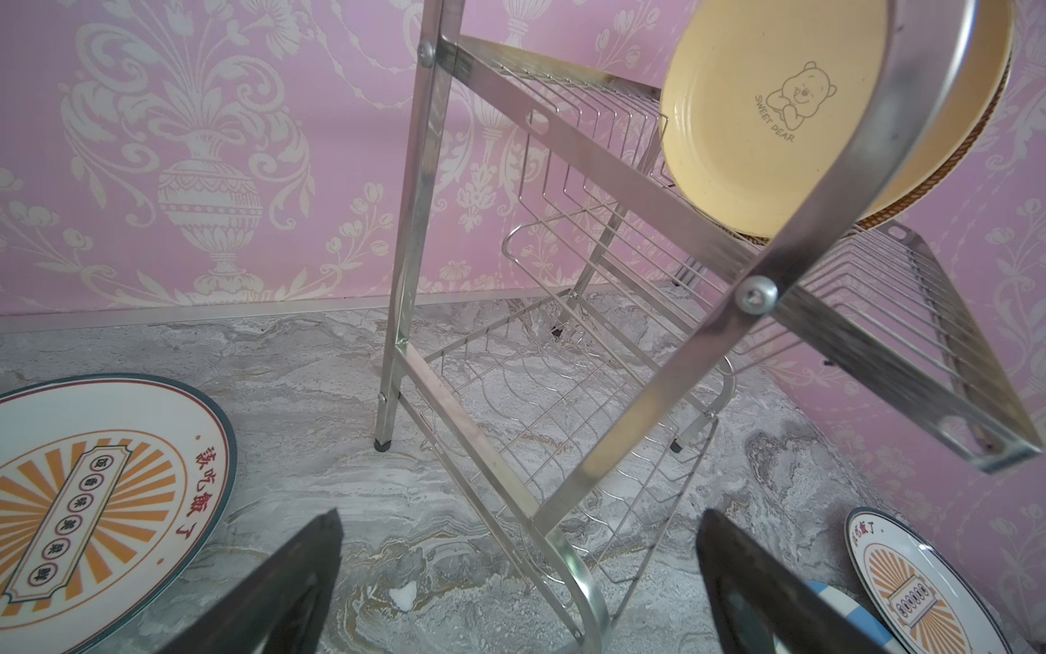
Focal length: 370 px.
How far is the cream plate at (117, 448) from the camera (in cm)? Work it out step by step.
True span ≈ 18.5 cm
Edges: (118, 375), (118, 626)
Span in pixels = 626 − 375 = 251 px
Depth = focal length × true span ÷ span in pixels = 370 × 18.5 ÷ 251 = 27.3 cm
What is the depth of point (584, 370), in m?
0.555
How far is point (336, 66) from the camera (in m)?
0.338
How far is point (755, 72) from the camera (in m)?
0.295
